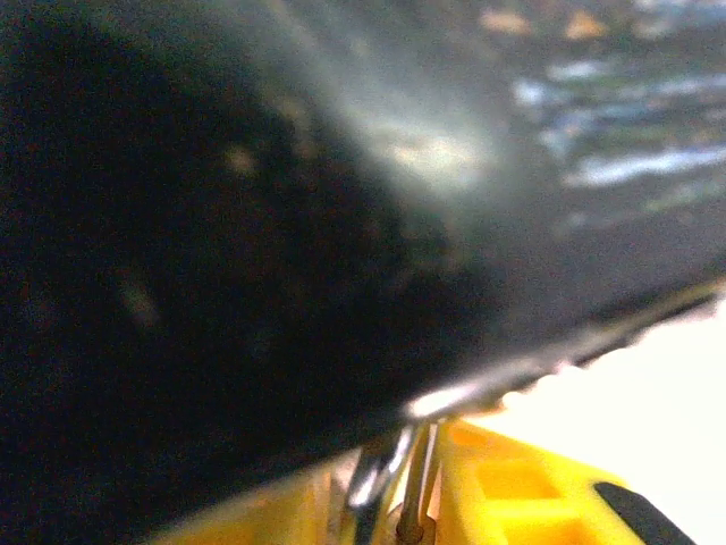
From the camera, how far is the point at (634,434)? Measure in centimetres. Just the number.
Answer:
13.2
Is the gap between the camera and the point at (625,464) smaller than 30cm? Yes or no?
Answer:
yes
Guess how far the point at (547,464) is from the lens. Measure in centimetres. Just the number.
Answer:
6.8
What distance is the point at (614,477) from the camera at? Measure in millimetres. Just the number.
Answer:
65
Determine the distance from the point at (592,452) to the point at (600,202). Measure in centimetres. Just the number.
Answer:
7.8
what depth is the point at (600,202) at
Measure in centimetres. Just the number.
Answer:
14.6
